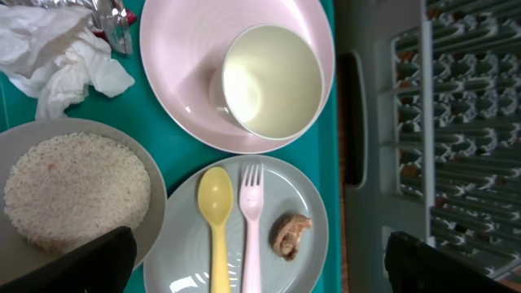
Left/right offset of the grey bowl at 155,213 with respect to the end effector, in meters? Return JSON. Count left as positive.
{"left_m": 0.085}
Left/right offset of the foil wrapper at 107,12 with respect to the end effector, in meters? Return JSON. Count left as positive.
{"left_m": 0.105}
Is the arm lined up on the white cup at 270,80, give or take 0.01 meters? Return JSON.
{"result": false}
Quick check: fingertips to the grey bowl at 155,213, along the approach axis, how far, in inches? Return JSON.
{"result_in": 3.8}
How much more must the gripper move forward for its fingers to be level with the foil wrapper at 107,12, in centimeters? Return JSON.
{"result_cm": 13.0}
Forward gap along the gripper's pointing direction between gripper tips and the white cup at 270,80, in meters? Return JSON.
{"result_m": 0.183}
